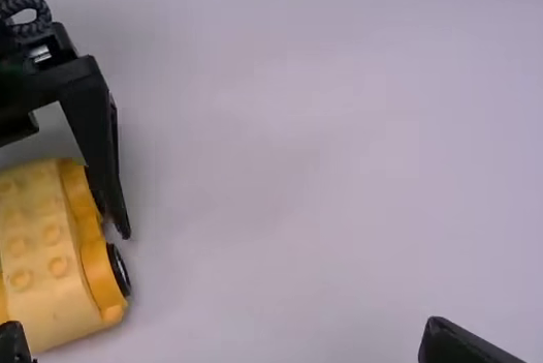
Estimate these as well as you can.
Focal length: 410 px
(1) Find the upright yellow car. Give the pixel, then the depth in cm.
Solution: column 41, row 252, 17.5 cm
